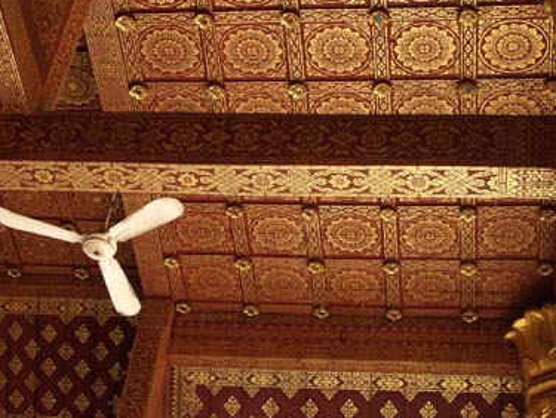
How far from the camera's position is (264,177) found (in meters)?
7.09

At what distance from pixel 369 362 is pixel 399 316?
1.30 feet

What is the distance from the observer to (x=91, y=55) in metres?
7.76

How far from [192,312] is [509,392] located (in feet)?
7.71

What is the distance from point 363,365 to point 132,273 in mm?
1817

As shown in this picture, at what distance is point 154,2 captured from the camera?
7.47 m

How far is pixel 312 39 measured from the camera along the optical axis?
7.58 metres

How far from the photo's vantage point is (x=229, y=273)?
9340 millimetres

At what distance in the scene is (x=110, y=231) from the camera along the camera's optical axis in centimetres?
730

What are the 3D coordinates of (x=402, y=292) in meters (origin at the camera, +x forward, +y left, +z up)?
(9.33, -0.88, -0.59)

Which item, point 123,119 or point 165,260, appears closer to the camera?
point 123,119

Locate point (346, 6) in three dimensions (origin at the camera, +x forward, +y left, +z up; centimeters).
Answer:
(739, -38, 114)

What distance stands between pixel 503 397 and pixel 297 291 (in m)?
1.64

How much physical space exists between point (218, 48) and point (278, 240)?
5.94 feet

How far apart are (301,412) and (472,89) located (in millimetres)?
3037

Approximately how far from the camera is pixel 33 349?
985 centimetres

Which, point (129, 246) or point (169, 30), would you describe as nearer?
point (169, 30)

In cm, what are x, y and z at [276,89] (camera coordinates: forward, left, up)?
(789, 1, 72)

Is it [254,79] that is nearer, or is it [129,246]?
[254,79]

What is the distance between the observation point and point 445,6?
731cm

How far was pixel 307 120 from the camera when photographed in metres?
7.05
